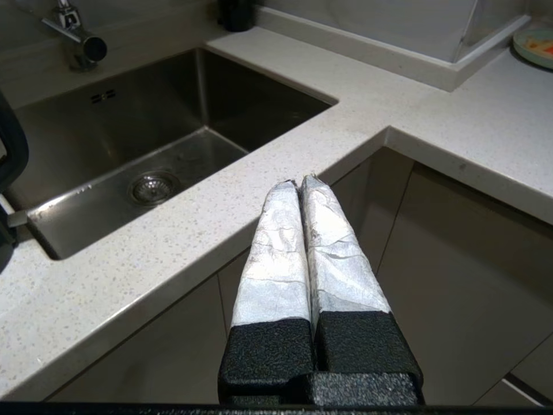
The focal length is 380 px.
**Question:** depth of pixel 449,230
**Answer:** 0.638 meters

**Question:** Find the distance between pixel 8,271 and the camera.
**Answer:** 0.371 meters

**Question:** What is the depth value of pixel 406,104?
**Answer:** 0.645 meters

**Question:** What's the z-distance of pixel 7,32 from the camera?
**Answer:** 0.648 meters

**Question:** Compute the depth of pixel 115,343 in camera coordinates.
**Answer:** 0.356 meters

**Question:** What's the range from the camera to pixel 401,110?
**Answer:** 0.629 meters

